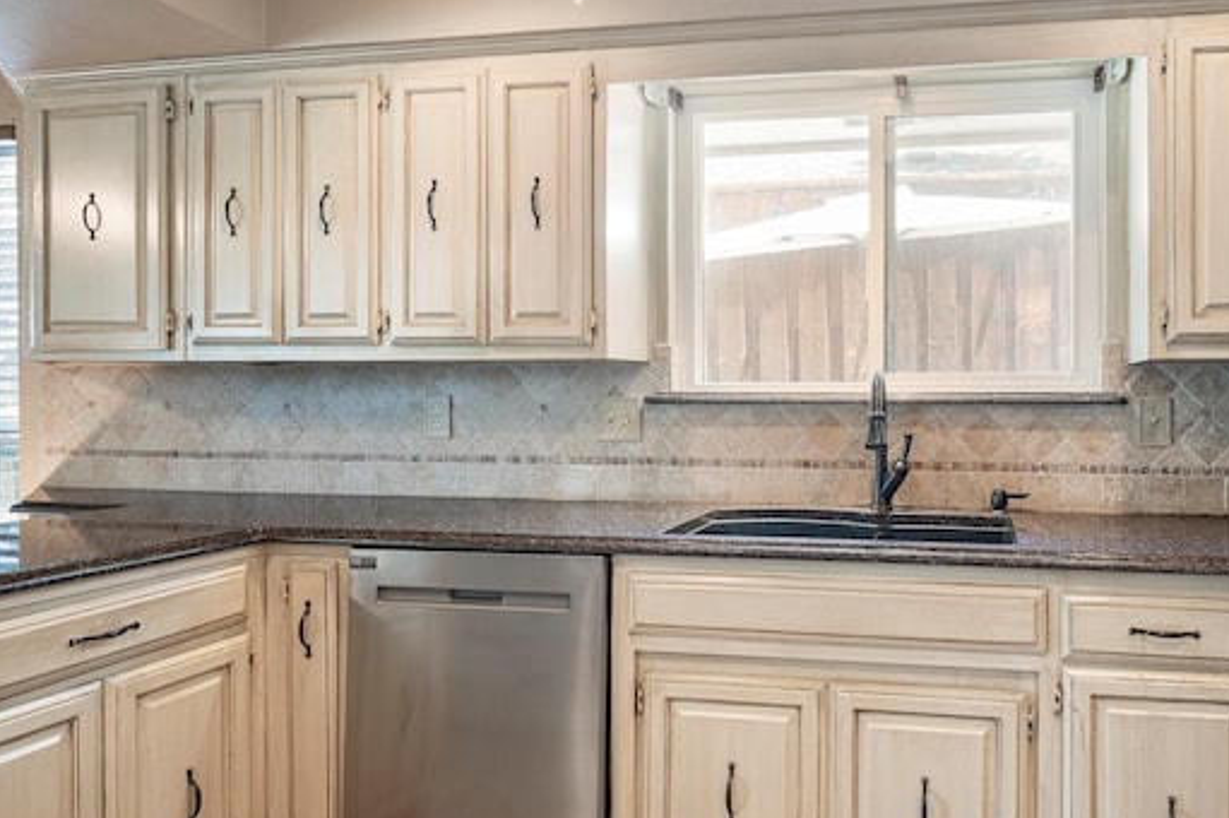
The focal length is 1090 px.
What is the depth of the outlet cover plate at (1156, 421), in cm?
267.2
